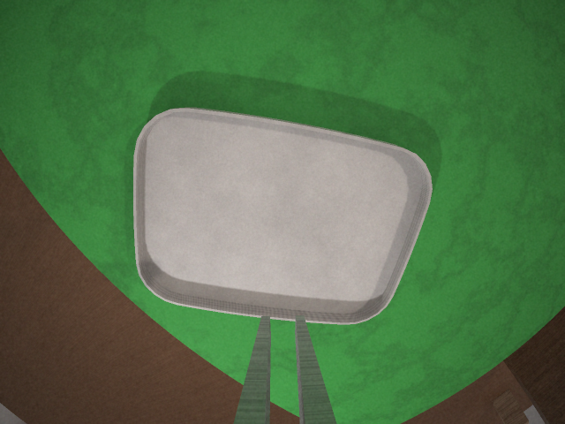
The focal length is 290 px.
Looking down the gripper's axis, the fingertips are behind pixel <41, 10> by 4 inches.
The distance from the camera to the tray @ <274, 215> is 8 inches.
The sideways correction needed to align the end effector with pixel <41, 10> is 8 inches to the left.
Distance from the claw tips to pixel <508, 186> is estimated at 9 inches.
